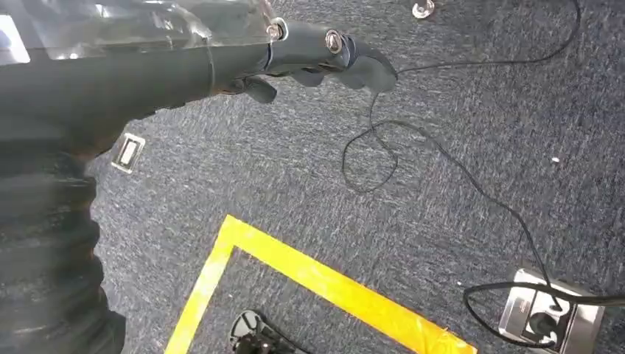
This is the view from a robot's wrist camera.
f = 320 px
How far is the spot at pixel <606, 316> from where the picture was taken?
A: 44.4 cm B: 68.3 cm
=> A
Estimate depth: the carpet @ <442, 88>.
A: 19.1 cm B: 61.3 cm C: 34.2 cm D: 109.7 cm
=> B
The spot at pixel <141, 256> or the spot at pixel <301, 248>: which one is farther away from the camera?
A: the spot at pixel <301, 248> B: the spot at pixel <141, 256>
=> B
